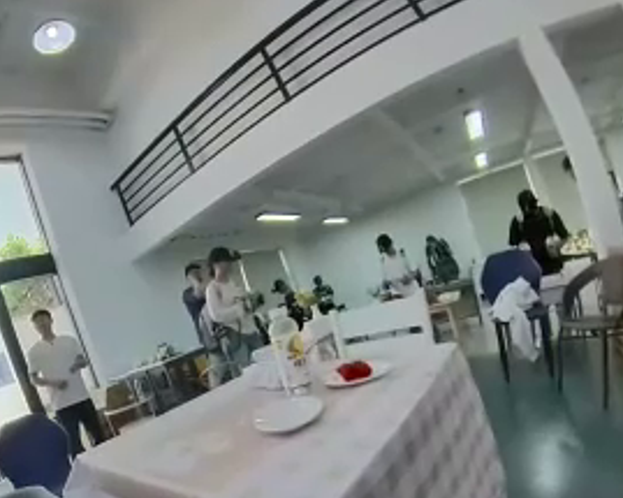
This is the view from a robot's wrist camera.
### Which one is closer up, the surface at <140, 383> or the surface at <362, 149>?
surface at <140, 383>

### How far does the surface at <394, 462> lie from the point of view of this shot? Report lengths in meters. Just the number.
0.40

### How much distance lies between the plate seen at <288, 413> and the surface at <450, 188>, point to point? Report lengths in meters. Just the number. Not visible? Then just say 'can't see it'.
5.18

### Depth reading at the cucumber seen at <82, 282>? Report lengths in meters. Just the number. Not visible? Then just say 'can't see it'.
can't see it

